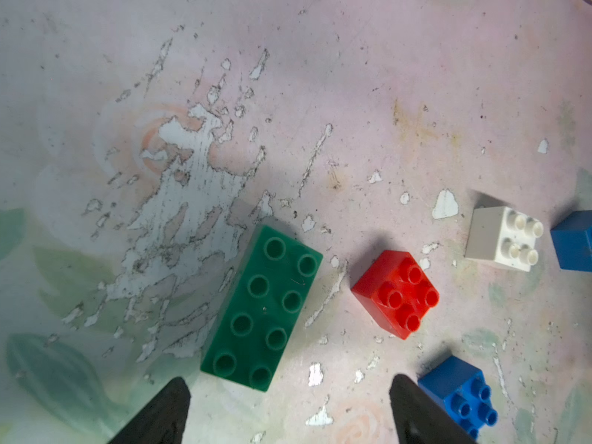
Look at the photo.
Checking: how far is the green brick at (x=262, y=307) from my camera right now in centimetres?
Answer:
10.5 centimeters
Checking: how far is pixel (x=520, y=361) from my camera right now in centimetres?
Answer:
18.2 centimeters
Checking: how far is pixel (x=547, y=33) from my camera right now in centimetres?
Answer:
19.0 centimeters
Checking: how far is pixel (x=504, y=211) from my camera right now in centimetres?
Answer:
15.0 centimeters
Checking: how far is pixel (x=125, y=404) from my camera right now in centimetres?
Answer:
10.5 centimeters
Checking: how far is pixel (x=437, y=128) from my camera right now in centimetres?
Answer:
15.9 centimeters
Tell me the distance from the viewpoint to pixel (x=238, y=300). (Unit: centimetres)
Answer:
10.2 centimeters
